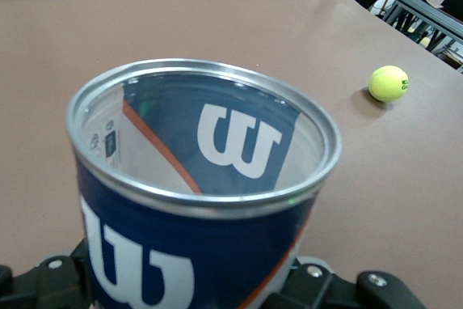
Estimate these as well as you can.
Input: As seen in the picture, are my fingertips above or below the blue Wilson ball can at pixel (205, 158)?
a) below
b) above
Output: a
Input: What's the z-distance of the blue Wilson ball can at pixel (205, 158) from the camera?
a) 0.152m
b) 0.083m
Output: a
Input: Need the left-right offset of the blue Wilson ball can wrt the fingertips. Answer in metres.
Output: 0.010m to the right
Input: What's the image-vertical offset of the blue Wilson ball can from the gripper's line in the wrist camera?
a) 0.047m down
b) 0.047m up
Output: b
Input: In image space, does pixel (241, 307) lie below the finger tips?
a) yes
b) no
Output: a
